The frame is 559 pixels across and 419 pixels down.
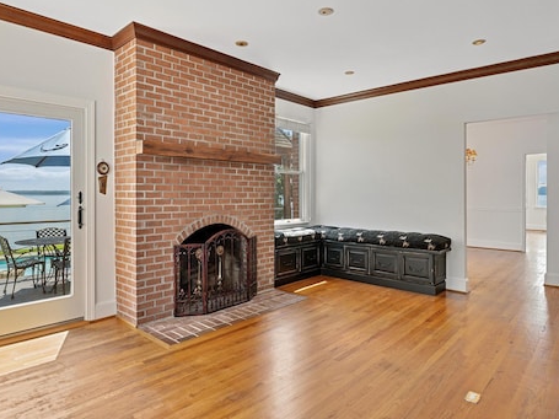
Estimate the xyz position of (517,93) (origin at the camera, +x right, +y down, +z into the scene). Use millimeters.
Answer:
(2744, -1346, 4420)

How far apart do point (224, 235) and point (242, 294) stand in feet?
2.36

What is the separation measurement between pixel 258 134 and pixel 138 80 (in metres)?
1.61

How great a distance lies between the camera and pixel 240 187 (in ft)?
14.2

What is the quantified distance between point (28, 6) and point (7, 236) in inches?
74.8

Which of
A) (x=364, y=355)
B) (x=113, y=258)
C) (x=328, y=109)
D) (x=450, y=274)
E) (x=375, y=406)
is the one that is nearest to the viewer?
(x=375, y=406)

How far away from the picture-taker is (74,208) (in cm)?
344

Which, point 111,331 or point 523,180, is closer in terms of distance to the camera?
point 111,331

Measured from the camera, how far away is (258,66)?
14.4ft

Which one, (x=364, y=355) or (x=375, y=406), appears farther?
(x=364, y=355)

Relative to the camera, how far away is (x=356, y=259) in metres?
5.28

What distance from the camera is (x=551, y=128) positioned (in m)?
5.28

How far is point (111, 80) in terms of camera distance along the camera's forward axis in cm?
357

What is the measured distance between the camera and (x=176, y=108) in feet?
11.9

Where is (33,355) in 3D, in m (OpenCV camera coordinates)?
(-1.86, 1.10, 2.86)

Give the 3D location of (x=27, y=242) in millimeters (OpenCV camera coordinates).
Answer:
(-2197, 284, 3219)

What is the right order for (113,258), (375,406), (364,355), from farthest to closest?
(113,258), (364,355), (375,406)

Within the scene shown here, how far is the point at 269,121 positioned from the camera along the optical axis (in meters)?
4.66

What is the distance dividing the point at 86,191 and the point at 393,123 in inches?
162

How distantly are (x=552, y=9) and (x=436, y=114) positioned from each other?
1961mm

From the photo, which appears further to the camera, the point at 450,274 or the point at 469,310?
the point at 450,274

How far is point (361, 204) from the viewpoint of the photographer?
5.86 m

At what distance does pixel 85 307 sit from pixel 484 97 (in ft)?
16.4
